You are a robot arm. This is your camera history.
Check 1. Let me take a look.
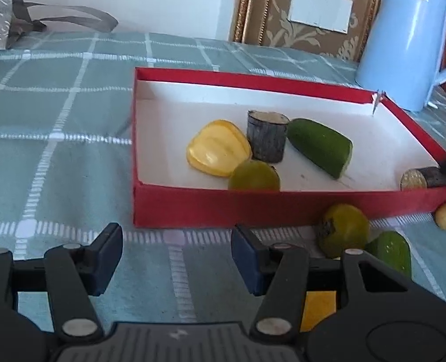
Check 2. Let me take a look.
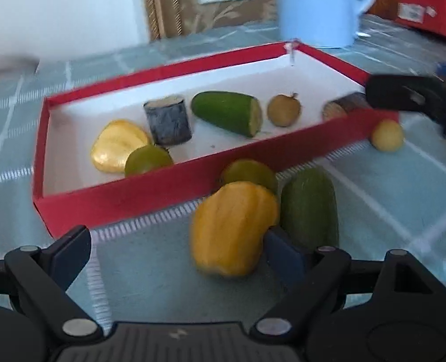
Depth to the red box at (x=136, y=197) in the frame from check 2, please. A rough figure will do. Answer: 20 centimetres
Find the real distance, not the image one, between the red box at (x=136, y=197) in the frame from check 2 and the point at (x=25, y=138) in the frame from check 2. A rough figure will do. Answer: 20 centimetres
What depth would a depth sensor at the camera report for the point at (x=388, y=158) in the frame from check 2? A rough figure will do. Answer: 25 centimetres
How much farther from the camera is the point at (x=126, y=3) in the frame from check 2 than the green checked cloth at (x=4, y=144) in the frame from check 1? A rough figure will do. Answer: 47 centimetres
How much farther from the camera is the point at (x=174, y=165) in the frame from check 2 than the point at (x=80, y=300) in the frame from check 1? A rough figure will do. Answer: 13 centimetres
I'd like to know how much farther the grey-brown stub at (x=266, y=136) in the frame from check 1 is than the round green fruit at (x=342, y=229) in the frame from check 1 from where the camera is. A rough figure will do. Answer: 7 centimetres
